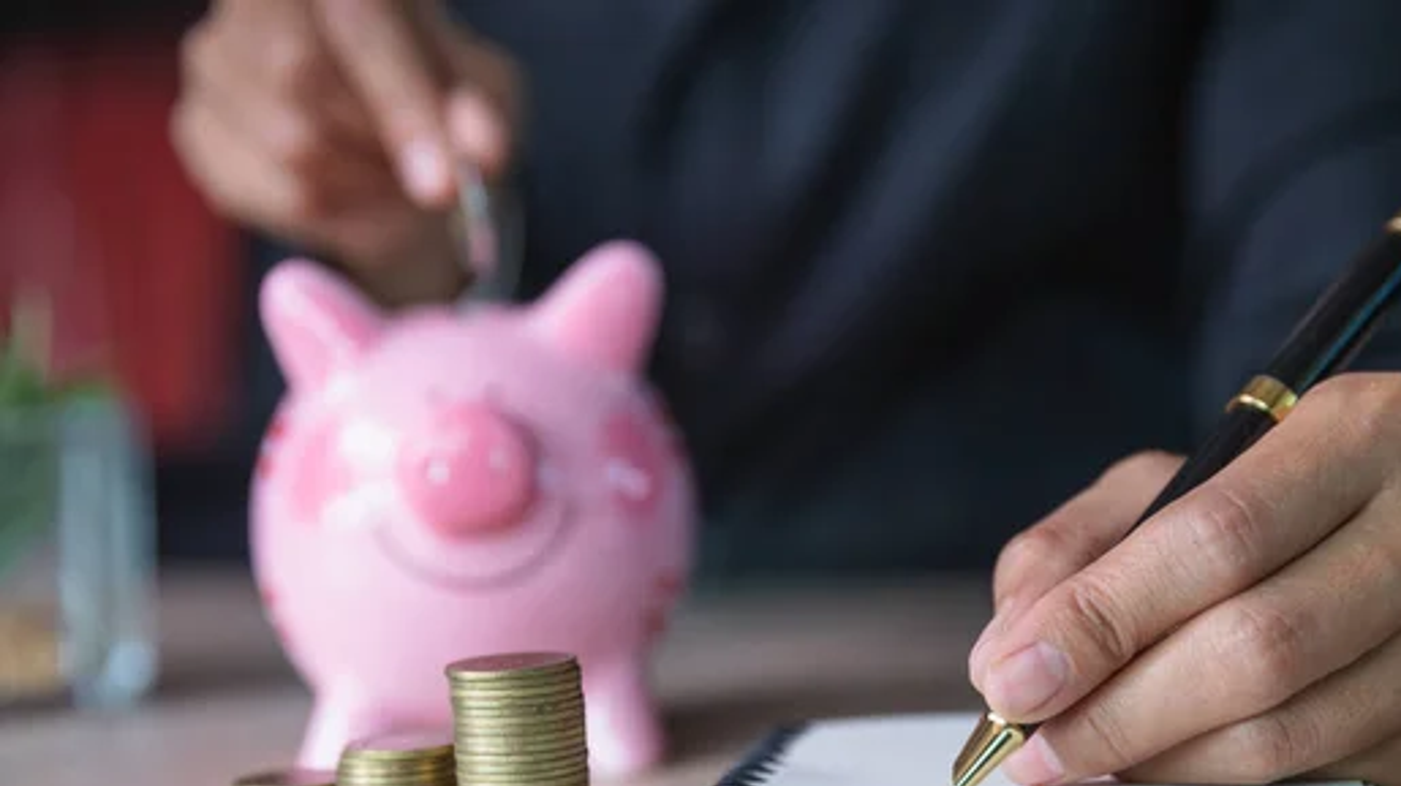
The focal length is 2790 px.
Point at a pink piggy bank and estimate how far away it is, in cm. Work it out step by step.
Pixel: (469, 499)
Edge pixels: (436, 727), (496, 308)
Span in pixels = sqrt((496 - 436)^2 + (727 - 308)^2) = 423 px
True span ≈ 9.0 cm
Distance from the camera = focal length * true span / span in pixels = 2790 * 9.0 / 423 = 59.4 cm
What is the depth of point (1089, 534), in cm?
52.4
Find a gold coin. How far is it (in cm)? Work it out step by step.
Pixel: (518, 705)
Edge pixels: (455, 708), (583, 700)
Span in pixels = sqrt((583 - 455)^2 + (708 - 700)^2) = 128 px
True span ≈ 2.1 cm
Distance from the camera = focal length * true span / span in pixels = 2790 * 2.1 / 128 = 45.8 cm
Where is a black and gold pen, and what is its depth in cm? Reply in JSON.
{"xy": [1263, 406], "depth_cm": 51.5}
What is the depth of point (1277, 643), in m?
0.47
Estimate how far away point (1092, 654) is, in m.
0.47
